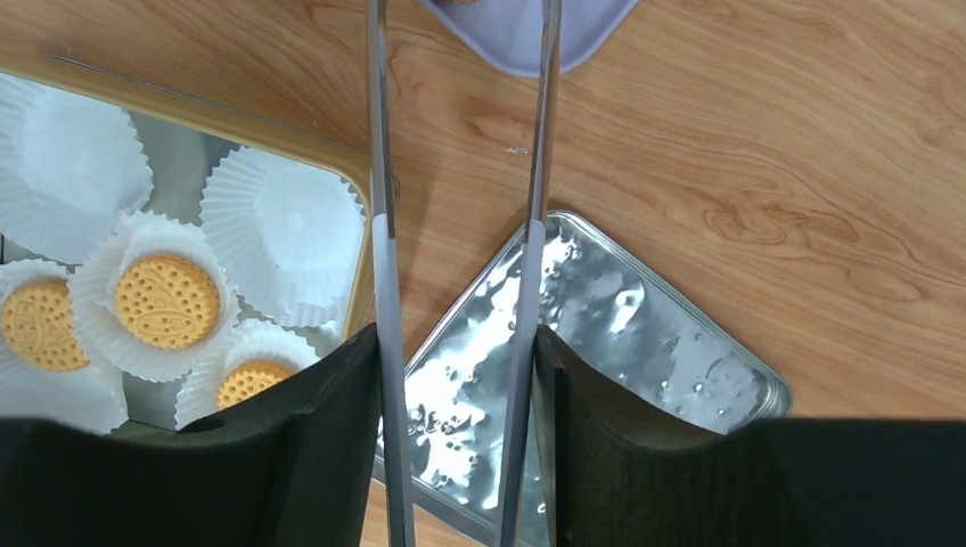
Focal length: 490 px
which way should the white paper cup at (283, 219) move sideways to be horizontally centered in the image? one word please.

right

As seen in the frame, should the cookie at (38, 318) be carried up or down to reach the white paper cup?

up

To bring the cookie to the white paper cup, should the robot move it toward the left or the right side of the image?

right

If you use the tray at (625, 319) as a reference, is the cookie on the left or the right in the photo?

left

